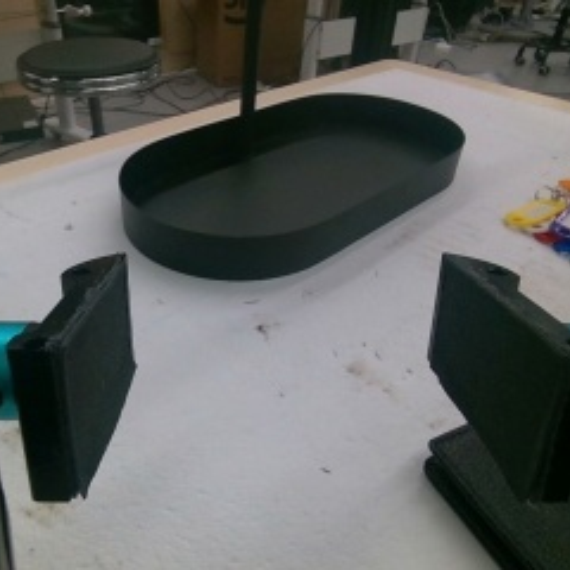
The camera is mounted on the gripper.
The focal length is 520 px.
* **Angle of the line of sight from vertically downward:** 53°
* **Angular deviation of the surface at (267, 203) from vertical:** 89°
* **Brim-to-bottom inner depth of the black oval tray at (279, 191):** 3.0 cm
